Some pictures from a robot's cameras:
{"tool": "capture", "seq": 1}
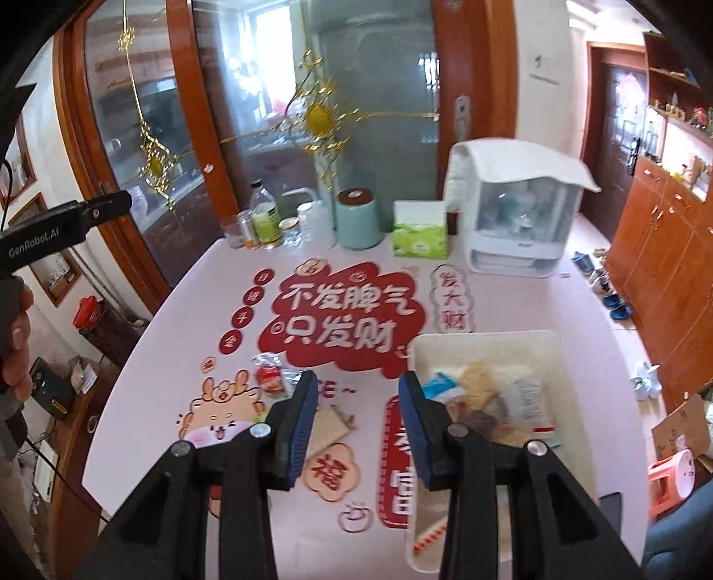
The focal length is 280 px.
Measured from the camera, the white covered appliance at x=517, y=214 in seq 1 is 46.8cm away.
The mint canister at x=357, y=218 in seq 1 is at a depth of 62.1cm.
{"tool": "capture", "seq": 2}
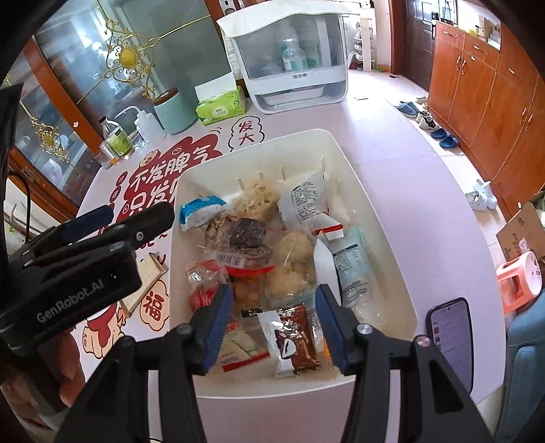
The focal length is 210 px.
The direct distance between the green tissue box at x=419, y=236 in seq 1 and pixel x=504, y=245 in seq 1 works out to 19.7cm.
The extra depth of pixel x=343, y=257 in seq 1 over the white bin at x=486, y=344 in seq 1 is 29.5cm.
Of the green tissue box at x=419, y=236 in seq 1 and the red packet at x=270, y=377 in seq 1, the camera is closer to the red packet.
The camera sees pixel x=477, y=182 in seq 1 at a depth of 43.2cm.
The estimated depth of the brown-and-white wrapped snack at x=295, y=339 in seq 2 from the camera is 19.7cm.
